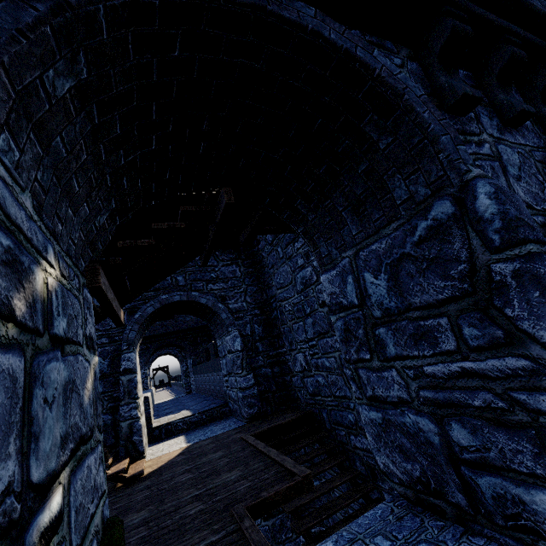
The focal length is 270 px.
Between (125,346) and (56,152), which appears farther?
(125,346)

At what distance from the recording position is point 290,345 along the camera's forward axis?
28.3ft

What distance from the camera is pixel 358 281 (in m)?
3.26

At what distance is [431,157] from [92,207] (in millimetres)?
2893

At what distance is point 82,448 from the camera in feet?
5.80

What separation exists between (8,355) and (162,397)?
119 ft

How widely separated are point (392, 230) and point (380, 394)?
1875 mm

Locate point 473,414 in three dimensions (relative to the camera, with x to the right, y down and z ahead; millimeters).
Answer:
(1643, 1155, 2232)

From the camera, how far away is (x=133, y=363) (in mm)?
7645

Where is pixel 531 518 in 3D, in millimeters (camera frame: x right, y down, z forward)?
(1852, 1755, 1953)

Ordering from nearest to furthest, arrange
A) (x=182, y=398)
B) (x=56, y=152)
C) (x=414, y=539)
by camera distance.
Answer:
(x=56, y=152), (x=414, y=539), (x=182, y=398)

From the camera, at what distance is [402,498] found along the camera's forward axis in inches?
121

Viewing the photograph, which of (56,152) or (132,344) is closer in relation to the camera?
(56,152)

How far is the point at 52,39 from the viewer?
1292mm

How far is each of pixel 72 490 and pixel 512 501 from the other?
300 cm

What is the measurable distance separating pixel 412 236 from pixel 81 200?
283cm

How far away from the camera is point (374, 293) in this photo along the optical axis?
10.0 feet

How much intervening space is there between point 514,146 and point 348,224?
186 cm

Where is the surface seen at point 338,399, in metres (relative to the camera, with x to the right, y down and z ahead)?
(1.59, 3.09, 6.66)

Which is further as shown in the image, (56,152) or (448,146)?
(448,146)

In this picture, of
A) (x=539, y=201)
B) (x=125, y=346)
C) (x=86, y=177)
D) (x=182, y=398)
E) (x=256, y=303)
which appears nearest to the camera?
(x=86, y=177)

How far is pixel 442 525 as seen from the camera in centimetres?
253

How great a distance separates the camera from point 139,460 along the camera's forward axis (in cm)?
704
